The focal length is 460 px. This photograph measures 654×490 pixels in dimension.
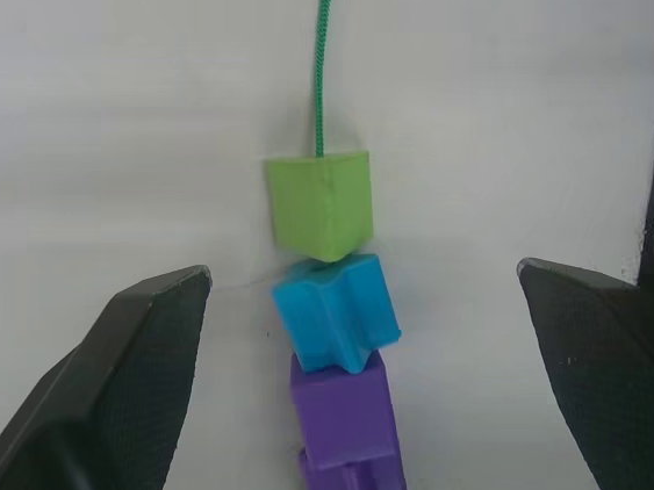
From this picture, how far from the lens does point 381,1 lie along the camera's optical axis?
0.131 meters

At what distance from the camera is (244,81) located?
13.4cm

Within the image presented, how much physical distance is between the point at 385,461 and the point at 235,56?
0.130 m

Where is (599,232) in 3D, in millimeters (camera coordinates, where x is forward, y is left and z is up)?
(152, -91, 4)

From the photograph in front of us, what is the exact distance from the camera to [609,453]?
70 mm

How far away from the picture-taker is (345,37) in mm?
133

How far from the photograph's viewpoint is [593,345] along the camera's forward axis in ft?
0.242

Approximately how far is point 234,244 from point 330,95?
55 mm

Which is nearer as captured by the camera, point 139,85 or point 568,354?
point 568,354

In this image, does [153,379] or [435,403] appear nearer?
[153,379]

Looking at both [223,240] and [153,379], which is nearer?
[153,379]

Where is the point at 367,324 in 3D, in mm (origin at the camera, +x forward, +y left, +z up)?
(135, -12, -23)

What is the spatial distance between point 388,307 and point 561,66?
0.298 ft

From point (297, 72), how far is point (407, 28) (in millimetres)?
35

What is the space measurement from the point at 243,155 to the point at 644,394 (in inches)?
4.50

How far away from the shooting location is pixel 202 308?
0.099m

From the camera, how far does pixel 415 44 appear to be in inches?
5.29

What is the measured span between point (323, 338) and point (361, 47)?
86 millimetres

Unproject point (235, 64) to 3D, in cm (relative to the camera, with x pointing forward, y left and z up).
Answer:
(13.3, 2.7, 5.3)

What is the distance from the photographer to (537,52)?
0.137m

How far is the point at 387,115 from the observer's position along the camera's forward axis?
0.456ft
